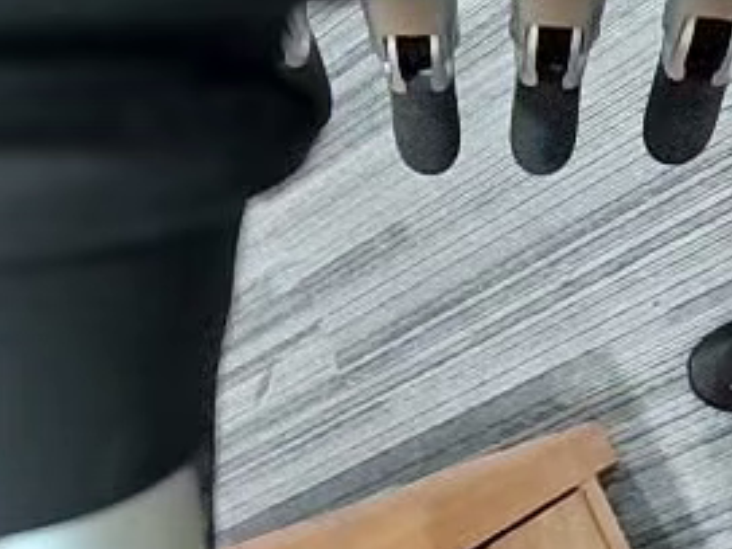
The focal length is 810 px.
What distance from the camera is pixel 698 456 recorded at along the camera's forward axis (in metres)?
0.610

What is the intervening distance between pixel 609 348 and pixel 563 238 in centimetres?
10.1

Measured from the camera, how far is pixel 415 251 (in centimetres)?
74.2

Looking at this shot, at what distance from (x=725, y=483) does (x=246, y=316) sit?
0.480 meters

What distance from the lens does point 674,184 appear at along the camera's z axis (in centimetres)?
63.1

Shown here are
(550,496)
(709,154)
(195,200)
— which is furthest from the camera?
(709,154)

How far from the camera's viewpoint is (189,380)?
64 millimetres

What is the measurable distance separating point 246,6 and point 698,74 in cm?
12.1

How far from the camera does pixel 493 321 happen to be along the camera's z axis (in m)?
0.701

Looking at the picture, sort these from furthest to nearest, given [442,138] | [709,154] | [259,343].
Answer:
[259,343], [709,154], [442,138]

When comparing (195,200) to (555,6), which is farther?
(555,6)

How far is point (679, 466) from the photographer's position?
0.617m

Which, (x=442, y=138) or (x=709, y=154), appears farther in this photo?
(x=709, y=154)

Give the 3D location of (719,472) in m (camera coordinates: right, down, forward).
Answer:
(0.279, 0.156, 0.602)

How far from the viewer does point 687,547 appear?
61.1 cm

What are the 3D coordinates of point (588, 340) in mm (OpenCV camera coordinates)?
(185, 55, 659)

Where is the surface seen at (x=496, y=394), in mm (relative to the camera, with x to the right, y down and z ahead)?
(114, 105, 697)

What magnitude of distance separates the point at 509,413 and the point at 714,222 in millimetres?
233

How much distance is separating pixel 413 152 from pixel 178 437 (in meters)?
0.132

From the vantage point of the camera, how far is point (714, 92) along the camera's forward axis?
15.5 cm

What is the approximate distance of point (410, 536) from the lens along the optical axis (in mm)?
333

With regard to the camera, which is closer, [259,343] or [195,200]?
[195,200]

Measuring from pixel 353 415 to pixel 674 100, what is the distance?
0.636m
